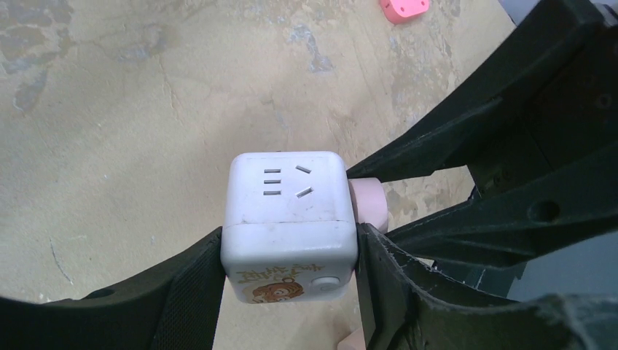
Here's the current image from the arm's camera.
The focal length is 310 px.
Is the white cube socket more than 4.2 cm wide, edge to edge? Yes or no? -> yes
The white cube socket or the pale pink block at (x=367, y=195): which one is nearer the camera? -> white cube socket
